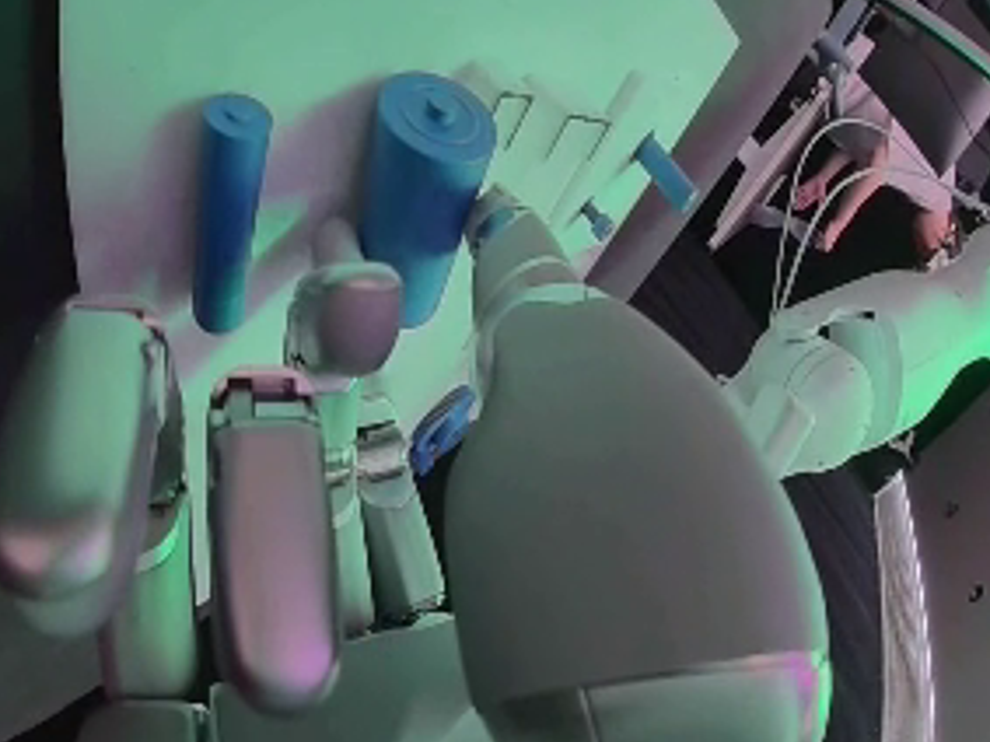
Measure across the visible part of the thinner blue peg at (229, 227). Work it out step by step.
Real span ≈ 4.8 cm
Opposite edges: (223, 334), (237, 97)
Span in pixels = √((237 − 223)² + (334 − 97)²) = 237 px
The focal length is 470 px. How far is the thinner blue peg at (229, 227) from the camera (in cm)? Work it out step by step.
Distance from the camera = focal length × real span ÷ span in pixels = 470 × 4.8 ÷ 237 = 9.5 cm
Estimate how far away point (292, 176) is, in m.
0.114
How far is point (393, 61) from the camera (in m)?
0.110
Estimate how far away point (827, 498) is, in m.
1.871
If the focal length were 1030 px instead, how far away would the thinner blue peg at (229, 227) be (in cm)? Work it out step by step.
Distance from the camera = focal length × real span ÷ span in pixels = 1030 × 4.8 ÷ 237 = 20.9 cm
